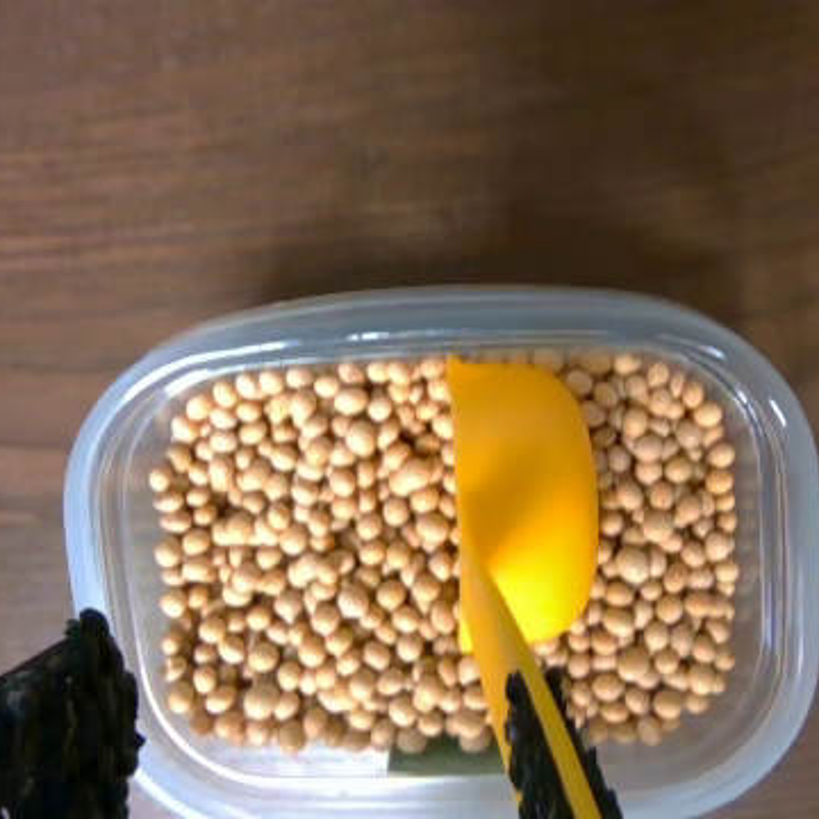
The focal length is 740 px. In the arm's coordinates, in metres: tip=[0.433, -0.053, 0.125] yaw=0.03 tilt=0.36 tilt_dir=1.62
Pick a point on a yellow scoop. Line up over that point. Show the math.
Yellow scoop: pixel (522, 442)
Where the gripper would land: (475, 572)
Offset right in the image ≈ 0.009 m
Offset up in the image ≈ 0.024 m
Image right, in the arm's axes = (cos(yaw), sin(yaw)) = (cos(0.03), sin(0.03)) = (1.000, 0.030)
Image up, in the arm's axes = (-sin(yaw), cos(yaw)) = (-0.030, 1.000)
Move = offset right × image right + offset up × image up = 0.009 × (1.000, 0.030) + 0.024 × (-0.030, 1.000) = (0.008, 0.024) m
Goal = tip + move = (0.433, -0.053) + (0.008, 0.024) = (0.441, -0.029) m
Distance to move = √(0.008² + 0.024²) = 0.025 m
Lined up to begin with (within 0.02 m)? 0.025 ≥ 0.02, so no
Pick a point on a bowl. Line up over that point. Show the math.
Bowl: pixel (210, 776)
Where the gripper would land: (475, 572)
Offset right in the image ≈ -0.062 m
Offset up in the image ≈ -0.056 m
Image right, in the arm's axes = (cos(yaw), sin(yaw)) = (cos(0.03), sin(0.03)) = (1.000, 0.030)
Image up, in the arm's axes = (-sin(yaw), cos(yaw)) = (-0.030, 1.000)
Move = offset right × image right + offset up × image up = -0.062 × (1.000, 0.030) + (-0.056) × (-0.030, 1.000) = (-0.060, -0.058) m
Goal = tip + move = (0.433, -0.053) + (-0.060, -0.058) = (0.373, -0.111) m
Distance to move = √((-0.060)² + (-0.058)²) = 0.083 m
Lined up to begin with (within 0.02 m)? 0.083 ≥ 0.02, so no
